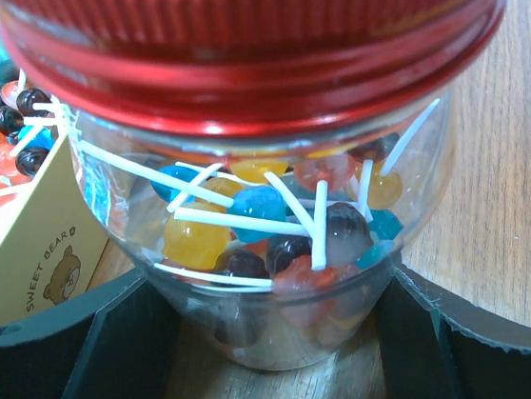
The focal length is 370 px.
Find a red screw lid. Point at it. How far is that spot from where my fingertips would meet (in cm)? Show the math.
Where the fingertips would meet: at (279, 257), depth ≈ 14.8 cm
Red screw lid: at (271, 49), depth ≈ 4.4 cm
Ahead = object depth - fingertip depth = 4.4 - 14.8 = -10.4 cm
Right of the fingertips ≈ 0.5 cm
Down from the fingertips ≈ -4.2 cm
Total distance = sqrt(ahead^2 + right^2 + down^2) = sqrt((-10.4)^2 + 0.5^2 + (-4.2)^2) = 11.2 cm
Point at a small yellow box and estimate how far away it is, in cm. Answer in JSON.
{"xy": [43, 264], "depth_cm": 11.9}
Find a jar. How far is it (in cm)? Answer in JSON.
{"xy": [263, 145], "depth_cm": 5.4}
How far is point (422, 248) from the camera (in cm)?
15.9
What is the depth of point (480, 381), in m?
0.06
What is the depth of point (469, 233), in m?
0.16
